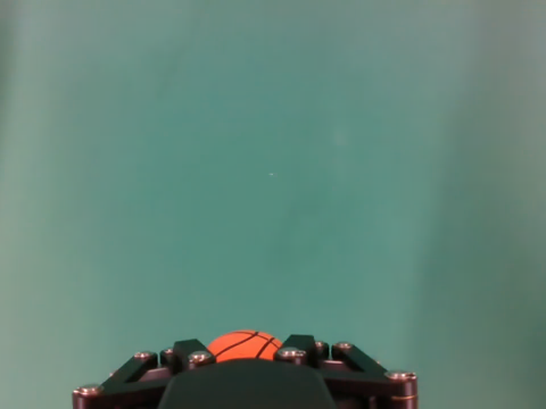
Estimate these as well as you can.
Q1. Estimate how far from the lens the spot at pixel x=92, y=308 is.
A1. 0.422 metres

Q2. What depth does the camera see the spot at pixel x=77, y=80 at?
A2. 0.409 metres

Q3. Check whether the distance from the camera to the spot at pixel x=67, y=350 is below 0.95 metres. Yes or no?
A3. Yes

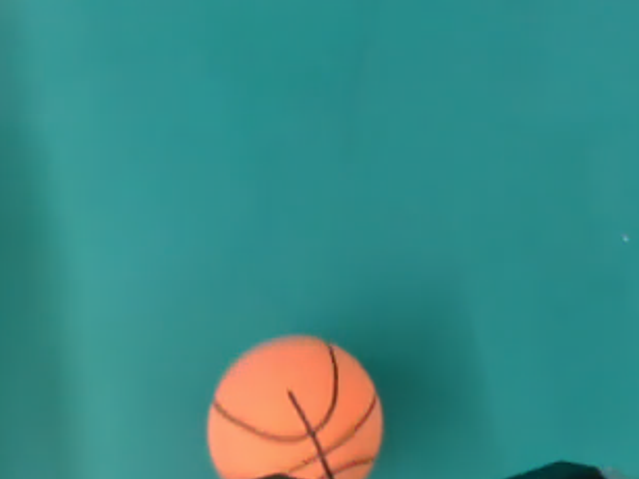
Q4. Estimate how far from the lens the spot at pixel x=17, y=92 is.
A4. 0.392 metres

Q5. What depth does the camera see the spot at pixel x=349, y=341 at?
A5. 0.365 metres

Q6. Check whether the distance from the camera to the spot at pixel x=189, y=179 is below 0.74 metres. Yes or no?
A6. Yes

